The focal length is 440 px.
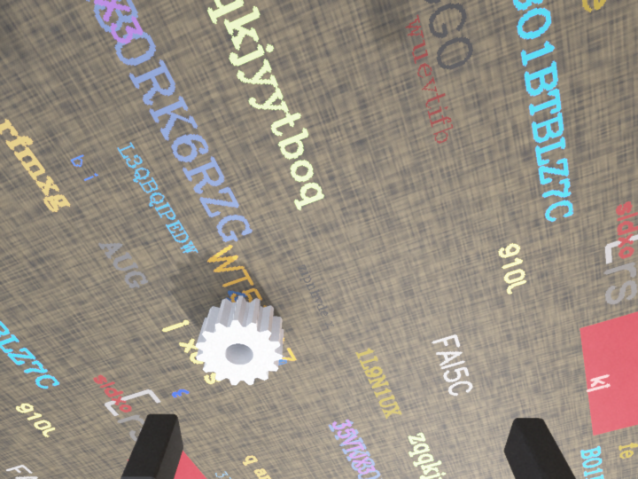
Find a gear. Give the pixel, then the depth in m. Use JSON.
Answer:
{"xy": [244, 330], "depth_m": 0.179}

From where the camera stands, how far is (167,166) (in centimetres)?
16.2

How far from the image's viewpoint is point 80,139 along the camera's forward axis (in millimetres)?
156

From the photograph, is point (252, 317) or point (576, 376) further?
point (576, 376)

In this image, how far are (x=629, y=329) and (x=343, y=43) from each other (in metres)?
0.185

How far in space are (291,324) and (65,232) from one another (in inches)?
3.99

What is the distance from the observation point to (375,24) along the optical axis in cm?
14.1

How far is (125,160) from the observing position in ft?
0.527

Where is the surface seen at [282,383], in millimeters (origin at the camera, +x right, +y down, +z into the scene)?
(-18, 72, 217)

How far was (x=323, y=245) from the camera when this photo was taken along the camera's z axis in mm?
180

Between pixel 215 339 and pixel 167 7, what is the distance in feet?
0.401

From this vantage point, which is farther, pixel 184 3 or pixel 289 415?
pixel 289 415

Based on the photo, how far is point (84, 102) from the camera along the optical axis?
0.150m

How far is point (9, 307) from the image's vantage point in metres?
0.191

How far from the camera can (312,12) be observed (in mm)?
139

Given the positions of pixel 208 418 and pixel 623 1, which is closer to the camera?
pixel 623 1

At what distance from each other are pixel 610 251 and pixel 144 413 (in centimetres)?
23.3

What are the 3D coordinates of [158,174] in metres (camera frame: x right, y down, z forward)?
(-0.060, -0.024, 0.163)
